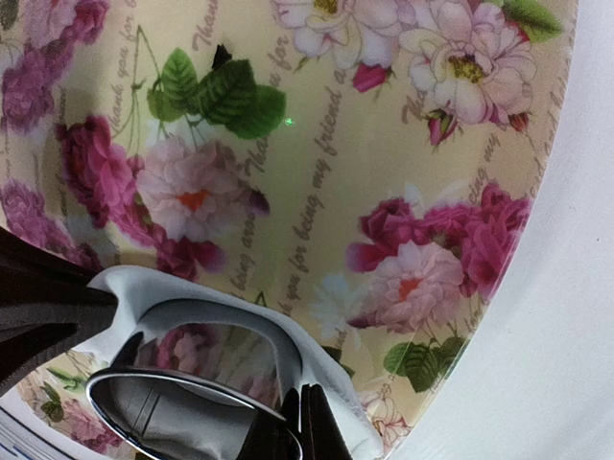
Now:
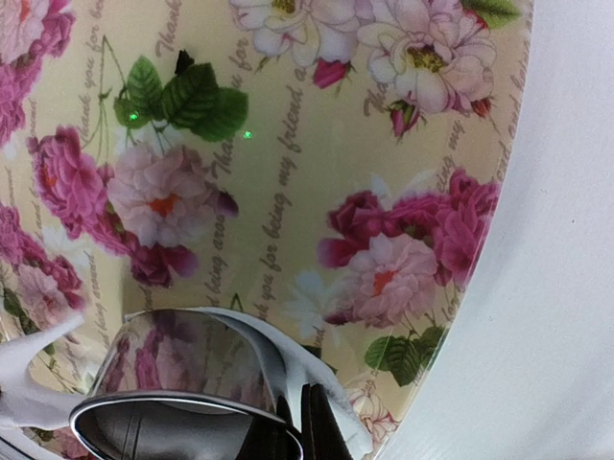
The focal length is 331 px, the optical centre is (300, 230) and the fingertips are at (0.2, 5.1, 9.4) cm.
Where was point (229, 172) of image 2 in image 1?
[263, 171]
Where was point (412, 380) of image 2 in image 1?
[428, 388]
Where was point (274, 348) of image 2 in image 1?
[294, 346]
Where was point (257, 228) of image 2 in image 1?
[288, 228]
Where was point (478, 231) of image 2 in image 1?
[506, 246]
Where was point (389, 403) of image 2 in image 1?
[404, 408]
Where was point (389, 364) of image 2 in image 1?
[407, 370]
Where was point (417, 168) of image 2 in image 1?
[451, 178]
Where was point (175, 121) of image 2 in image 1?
[209, 116]
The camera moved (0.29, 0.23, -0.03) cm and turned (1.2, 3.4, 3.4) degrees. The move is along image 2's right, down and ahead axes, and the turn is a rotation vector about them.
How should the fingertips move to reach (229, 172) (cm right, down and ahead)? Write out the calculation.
Match in image 1: (263, 171)
Lens distortion: small
With the camera's turn undone = (263, 171) rotated by (-1.2, -3.4, -3.4) degrees = (240, 181)
Shift in x = 240 - 229 = 11 px
Pixels from centre = 240 - 300 = -60 px
Depth = (focal length * move right - pixels from centre * move ahead) / shift = (331 * 0.29 - (-60) * (-0.03)) / 11 = (95.99 - 1.8) / 11 = 94.19 / 11 = 8.6 cm
Right of the camera = (x - centre x) * depth / focal length = (229 - 300) * 8.6 / 331 = -1.8 cm
Down from the camera = (y - centre y) * depth / focal length = (172 - 230) * 8.6 / 331 = -1.5 cm
Offset = (right, down, depth) - fingertips = (-1.8, -1.5, 8.6) - (0.2, 5.1, 9.4) = (-2.0, -6.6, -0.8) cm
Would the fingertips close on that exact spot? no
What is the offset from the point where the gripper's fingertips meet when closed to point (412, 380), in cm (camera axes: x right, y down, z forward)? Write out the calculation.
Match in image 1: (428, 388)
Lens distortion: too large to triangulate
Estimated depth ~ 9.6 cm
Right of the camera ~ 3.6 cm
Down from the camera ~ 4.9 cm
Offset = (right, down, depth) - fingertips = (3.6, 4.9, 9.6) - (0.2, 5.1, 9.4) = (3.4, -0.2, 0.2) cm
Would the fingertips close on that exact spot? maybe
